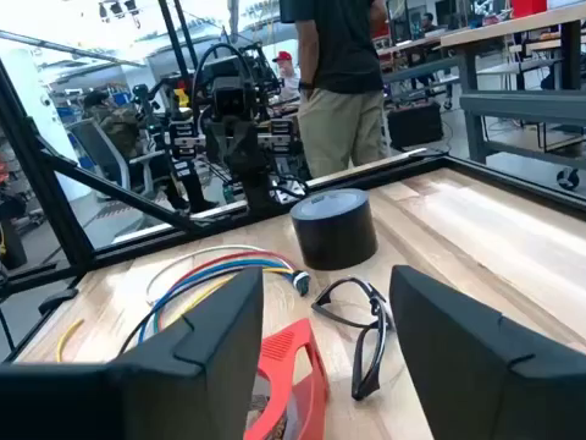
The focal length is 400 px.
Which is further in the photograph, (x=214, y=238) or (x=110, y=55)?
(x=110, y=55)

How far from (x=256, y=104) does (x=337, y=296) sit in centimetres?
32.4

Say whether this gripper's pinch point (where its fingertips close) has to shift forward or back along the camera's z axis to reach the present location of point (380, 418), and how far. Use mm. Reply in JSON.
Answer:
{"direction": "forward", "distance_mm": 176}

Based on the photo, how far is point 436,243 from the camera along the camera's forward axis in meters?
0.502

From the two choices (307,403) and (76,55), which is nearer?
(307,403)

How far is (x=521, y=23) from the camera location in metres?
1.417

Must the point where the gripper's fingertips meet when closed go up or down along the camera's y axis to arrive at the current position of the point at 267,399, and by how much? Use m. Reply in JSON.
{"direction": "down", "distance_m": 0.118}

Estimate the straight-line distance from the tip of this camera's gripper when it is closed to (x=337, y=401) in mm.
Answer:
237

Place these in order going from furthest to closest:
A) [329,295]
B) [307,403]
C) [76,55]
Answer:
[76,55] → [329,295] → [307,403]

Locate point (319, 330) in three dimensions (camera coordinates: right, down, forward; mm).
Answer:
(27, 112, 399)

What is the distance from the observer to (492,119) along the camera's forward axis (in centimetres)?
209.0

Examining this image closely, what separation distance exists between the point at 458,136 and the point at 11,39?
4.978 meters

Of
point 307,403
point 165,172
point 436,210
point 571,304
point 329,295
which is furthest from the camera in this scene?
point 165,172

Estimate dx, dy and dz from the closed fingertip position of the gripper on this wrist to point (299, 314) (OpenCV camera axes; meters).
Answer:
(-0.002, 0.087, 0.327)

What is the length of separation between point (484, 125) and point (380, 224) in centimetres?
175.3

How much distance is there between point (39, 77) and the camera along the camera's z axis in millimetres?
4542

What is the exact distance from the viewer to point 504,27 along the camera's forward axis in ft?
4.984

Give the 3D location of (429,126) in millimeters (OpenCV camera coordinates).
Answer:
(1398, -959, 4036)

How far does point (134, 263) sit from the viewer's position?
28.70 inches

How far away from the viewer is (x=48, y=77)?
15.140 feet

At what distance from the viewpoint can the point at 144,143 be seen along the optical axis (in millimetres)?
3404

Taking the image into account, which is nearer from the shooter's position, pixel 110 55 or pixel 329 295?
pixel 329 295

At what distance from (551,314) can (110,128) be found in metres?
3.569

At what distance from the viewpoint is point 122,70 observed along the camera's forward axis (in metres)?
4.784

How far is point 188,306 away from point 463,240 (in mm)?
363

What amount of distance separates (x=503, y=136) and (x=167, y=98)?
2.234 m

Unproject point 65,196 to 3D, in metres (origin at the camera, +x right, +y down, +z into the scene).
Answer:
(-0.419, -0.044, 0.720)
